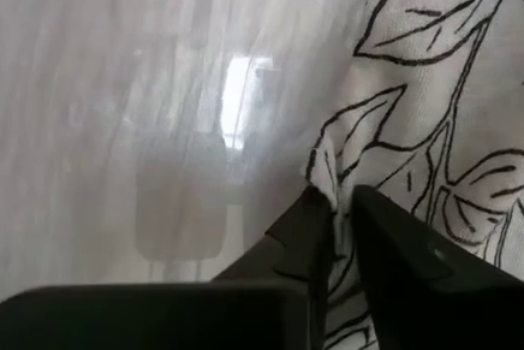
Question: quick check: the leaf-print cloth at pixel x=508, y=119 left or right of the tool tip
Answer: right

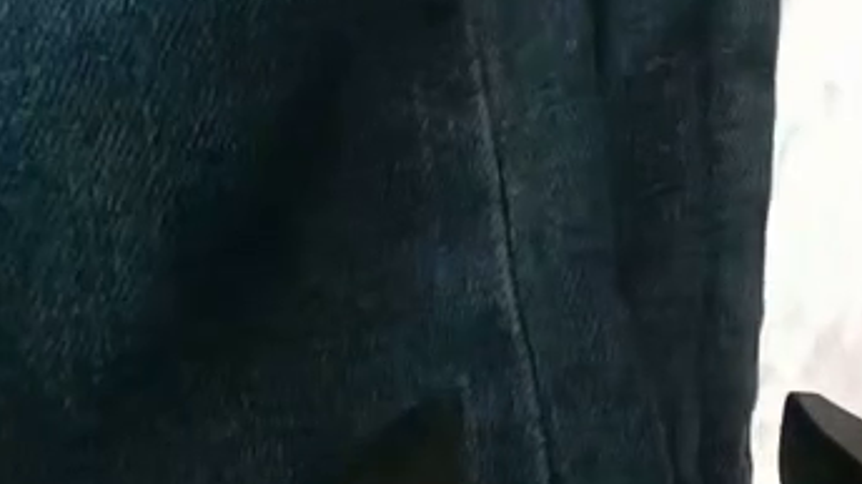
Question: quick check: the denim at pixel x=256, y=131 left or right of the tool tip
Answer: left

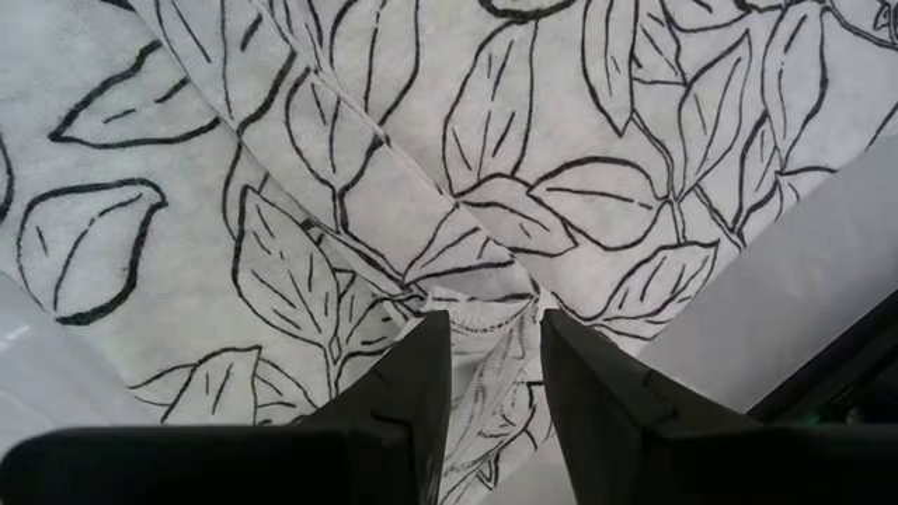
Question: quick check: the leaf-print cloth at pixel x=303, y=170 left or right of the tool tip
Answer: left

